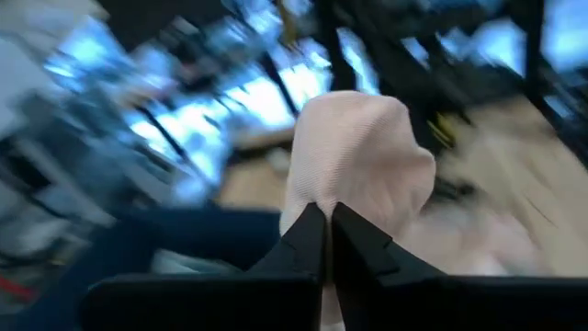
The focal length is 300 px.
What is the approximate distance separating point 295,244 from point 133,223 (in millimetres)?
351

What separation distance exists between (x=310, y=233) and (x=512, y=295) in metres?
0.050

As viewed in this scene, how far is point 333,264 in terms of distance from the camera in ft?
0.310

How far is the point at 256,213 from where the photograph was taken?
0.794ft

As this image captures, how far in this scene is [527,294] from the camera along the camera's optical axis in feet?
0.110

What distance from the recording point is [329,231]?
3.61 inches

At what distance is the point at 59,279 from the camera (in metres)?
0.319

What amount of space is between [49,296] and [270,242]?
10.19 inches

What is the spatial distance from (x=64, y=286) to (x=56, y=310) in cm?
2.4

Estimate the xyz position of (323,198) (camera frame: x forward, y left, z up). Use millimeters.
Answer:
(99, -9, -10)

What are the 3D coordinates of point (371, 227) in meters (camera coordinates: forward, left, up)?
(0.082, -0.021, -0.016)

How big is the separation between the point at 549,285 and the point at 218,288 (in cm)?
3.8

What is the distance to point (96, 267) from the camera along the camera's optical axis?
34.6 centimetres

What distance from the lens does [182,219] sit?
299mm

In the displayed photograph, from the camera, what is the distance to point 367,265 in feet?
0.208

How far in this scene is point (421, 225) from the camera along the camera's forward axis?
0.442m

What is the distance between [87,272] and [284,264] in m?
0.377

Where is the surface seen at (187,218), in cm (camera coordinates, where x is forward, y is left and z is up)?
(29.4, 10.8, -4.9)
